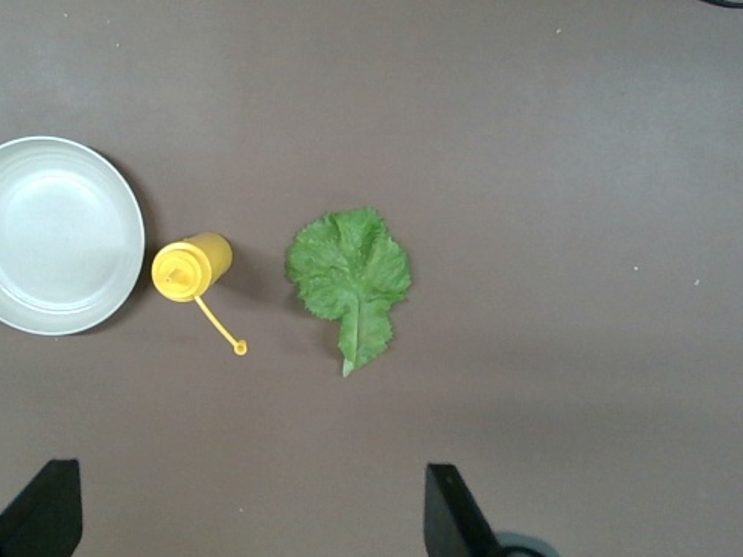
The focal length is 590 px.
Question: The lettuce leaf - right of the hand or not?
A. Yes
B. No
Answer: A

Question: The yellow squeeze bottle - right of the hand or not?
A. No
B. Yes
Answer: A

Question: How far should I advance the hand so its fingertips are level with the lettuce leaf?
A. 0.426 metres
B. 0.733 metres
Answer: A

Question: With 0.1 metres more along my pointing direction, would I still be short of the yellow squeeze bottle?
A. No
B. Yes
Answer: B

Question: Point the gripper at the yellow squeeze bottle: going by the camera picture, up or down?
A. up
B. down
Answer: A

